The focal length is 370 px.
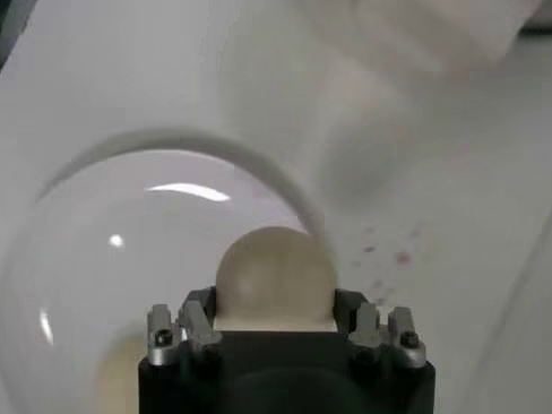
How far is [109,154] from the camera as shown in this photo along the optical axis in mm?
369

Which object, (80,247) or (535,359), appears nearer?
(80,247)

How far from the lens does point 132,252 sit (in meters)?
0.380

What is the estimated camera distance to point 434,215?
0.457m

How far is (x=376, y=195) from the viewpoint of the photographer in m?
0.437

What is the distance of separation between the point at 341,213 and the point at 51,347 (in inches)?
13.50

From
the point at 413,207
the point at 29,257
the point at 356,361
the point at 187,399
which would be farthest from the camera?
the point at 413,207

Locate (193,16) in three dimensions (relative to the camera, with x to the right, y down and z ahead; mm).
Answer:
(-85, -197, 378)

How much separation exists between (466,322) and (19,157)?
0.545m

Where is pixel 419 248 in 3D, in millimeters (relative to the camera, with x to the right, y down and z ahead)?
(172, 50, 456)

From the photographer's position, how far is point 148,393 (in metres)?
0.130

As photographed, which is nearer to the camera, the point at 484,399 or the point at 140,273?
the point at 140,273

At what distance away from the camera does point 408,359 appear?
0.487ft

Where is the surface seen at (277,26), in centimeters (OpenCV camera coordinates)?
(0.1, -19.3, 39.7)

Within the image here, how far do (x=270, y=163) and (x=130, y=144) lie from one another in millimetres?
149

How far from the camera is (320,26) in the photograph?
40.8 centimetres

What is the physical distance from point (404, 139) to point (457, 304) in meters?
0.218

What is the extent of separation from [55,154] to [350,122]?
313 millimetres

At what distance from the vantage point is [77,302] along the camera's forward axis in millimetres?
372

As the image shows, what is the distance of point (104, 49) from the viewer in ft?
1.184

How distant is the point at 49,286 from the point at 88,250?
5.4 cm

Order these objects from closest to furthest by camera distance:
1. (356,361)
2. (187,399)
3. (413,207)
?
(187,399) < (356,361) < (413,207)

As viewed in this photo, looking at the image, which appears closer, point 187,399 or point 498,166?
point 187,399
